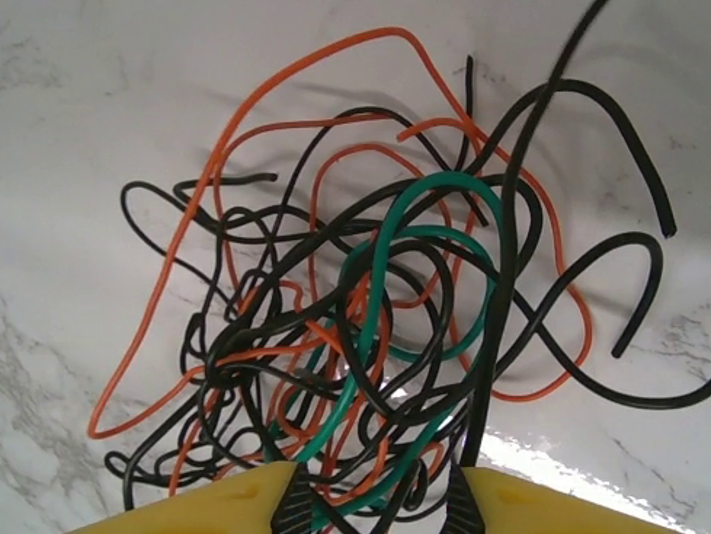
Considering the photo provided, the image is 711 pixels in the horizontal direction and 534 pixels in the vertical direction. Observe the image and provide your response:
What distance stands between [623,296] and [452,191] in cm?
5.3

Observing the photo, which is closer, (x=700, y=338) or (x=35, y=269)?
(x=700, y=338)

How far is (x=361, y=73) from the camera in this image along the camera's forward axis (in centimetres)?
17.3

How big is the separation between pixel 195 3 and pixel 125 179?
70 millimetres

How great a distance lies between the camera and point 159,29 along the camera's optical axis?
20.4cm

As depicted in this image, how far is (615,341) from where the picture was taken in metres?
0.152

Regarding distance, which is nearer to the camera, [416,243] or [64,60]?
[416,243]

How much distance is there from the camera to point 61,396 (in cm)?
25.8

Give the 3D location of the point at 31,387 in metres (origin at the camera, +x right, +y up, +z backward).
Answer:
(-0.148, -0.055, -0.266)

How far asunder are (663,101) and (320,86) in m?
0.097

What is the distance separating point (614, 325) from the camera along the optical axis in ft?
0.496

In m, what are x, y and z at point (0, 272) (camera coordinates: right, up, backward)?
(-0.160, -0.003, -0.264)

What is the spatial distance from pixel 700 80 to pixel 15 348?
0.937 ft

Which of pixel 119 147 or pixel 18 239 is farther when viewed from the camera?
pixel 18 239

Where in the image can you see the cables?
[377,310]

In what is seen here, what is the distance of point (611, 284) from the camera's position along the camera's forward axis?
0.150m

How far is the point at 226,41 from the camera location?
19.2cm

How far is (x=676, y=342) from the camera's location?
14.5 centimetres
